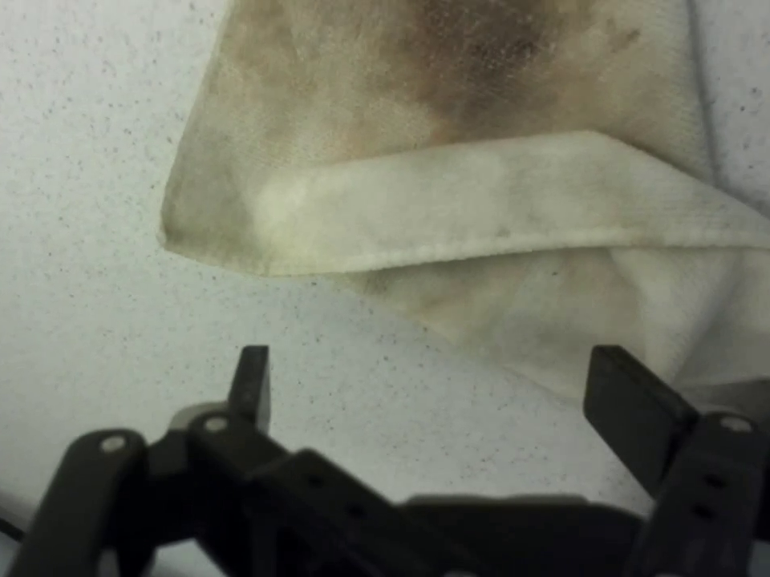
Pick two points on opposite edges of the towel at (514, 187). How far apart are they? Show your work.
True size ≈ 20.7 cm
Endpoints: (176, 154), (758, 212)
Size in the image = √((758 − 176)² + (212 − 154)²) = 585 px
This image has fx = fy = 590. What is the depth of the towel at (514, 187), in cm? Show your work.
Depth = focal length × true size ÷ size in the image = 590 × 20.7 ÷ 585 = 20.9 cm
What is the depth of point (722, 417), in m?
0.116
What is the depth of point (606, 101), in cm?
19.3
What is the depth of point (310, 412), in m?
0.334
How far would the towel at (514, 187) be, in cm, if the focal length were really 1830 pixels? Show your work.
Depth = focal length × true size ÷ size in the image = 1830 × 20.7 ÷ 585 = 64.8 cm
